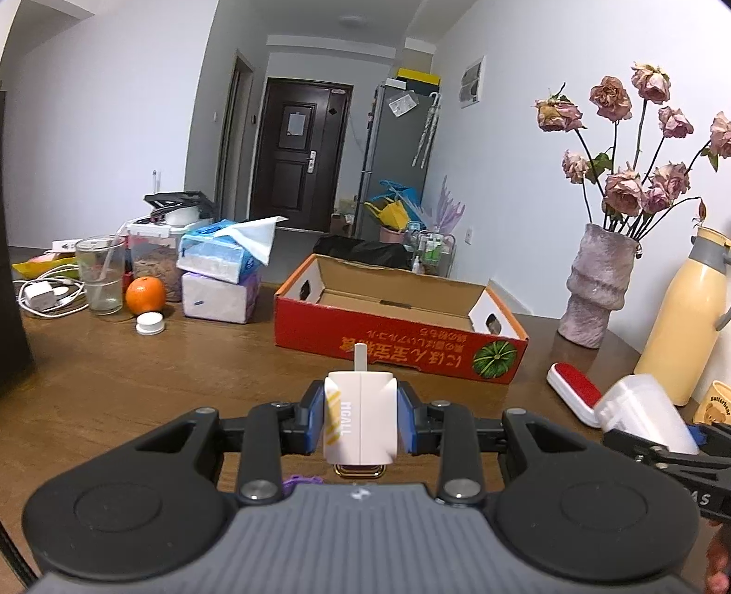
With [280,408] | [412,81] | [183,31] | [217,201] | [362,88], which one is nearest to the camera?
[280,408]

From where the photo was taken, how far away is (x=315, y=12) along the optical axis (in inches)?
111.77

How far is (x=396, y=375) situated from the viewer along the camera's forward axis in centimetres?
42.7

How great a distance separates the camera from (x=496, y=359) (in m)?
0.427

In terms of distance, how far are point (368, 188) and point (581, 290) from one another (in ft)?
8.594

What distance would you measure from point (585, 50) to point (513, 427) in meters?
1.483

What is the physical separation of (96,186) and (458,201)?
2931 mm

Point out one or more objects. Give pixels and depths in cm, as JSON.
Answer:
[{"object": "plastic box", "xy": [642, 411], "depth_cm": 16.9}, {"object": "open red cardboard box", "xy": [400, 333], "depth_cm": 42.2}, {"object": "small white plug-like charger", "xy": [360, 417], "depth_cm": 13.9}]

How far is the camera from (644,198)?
0.389m

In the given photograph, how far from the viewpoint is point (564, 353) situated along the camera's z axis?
1.861 ft

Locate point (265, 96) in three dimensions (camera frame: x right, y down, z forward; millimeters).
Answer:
(-1360, -2749, 4059)

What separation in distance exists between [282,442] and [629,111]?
0.623 m

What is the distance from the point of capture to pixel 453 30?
242.9 cm

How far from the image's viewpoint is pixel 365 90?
164.04 inches

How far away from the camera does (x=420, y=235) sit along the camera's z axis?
6.858 feet

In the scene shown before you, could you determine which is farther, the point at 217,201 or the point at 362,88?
the point at 362,88

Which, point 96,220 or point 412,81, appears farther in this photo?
point 412,81

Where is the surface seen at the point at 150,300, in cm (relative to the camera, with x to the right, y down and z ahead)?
(-30.9, 0.3, 43.2)
